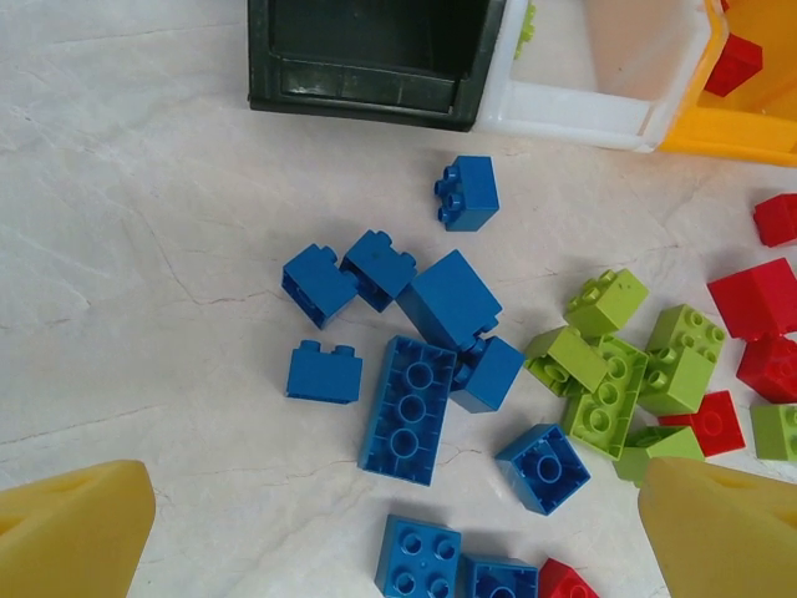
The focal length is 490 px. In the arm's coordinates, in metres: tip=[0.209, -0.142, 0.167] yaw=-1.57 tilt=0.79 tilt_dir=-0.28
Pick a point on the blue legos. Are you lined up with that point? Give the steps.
Blue legos: at (407, 409)
Going straight down, the gripper lands at: (308, 465)
Error right in the picture ≈ 0.044 m
Error up in the picture ≈ 0.026 m
Picture right, in the arm's axes = (cos(yaw), sin(yaw)) = (cos(-1.57), sin(-1.57)) = (0.001, -1.000)
Picture up, in the arm's axes = (-sin(yaw), cos(yaw)) = (1.000, 0.001)
Move = error right × picture right + error up × picture up = 0.044 × (0.001, -1.000) + 0.026 × (1.000, 0.001) = (0.026, -0.044) m
New position = tip + move = (0.209, -0.142) + (0.026, -0.044) = (0.235, -0.186) m
Distance to move = √(0.026² + (-0.044)²) = 0.051 m
Lined up (within 0.02 m)? 0.051 ≥ 0.02, so no
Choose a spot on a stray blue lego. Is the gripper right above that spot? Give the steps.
Stray blue lego: at (467, 193)
Going straight down, the gripper lands at: (308, 465)
Error right in the picture ≈ 0.072 m
Error up in the picture ≈ 0.135 m
Picture right, in the arm's axes = (cos(yaw), sin(yaw)) = (cos(-1.57), sin(-1.57)) = (0.001, -1.000)
Picture up, in the arm's axes = (-sin(yaw), cos(yaw)) = (1.000, 0.001)
Move = error right × picture right + error up × picture up = 0.072 × (0.001, -1.000) + 0.135 × (1.000, 0.001) = (0.135, -0.072) m
New position = tip + move = (0.209, -0.142) + (0.135, -0.072) = (0.344, -0.214) m
Distance to move = √(0.135² + (-0.072)²) = 0.153 m
Lined up (within 0.02 m)? 0.153 ≥ 0.02, so no
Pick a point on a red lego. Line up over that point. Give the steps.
Red lego: at (737, 62)
Going straight down, the gripper lands at: (308, 465)
Error right in the picture ≈ 0.283 m
Error up in the picture ≈ 0.265 m
Picture right, in the arm's axes = (cos(yaw), sin(yaw)) = (cos(-1.57), sin(-1.57)) = (0.001, -1.000)
Picture up, in the arm's axes = (-sin(yaw), cos(yaw)) = (1.000, 0.001)
Move = error right × picture right + error up × picture up = 0.283 × (0.001, -1.000) + 0.265 × (1.000, 0.001) = (0.265, -0.283) m
New position = tip + move = (0.209, -0.142) + (0.265, -0.283) = (0.474, -0.425) m
Distance to move = √(0.265² + (-0.283)²) = 0.388 m
Lined up before moving (within 0.02 m)? 0.388 ≥ 0.02, so no
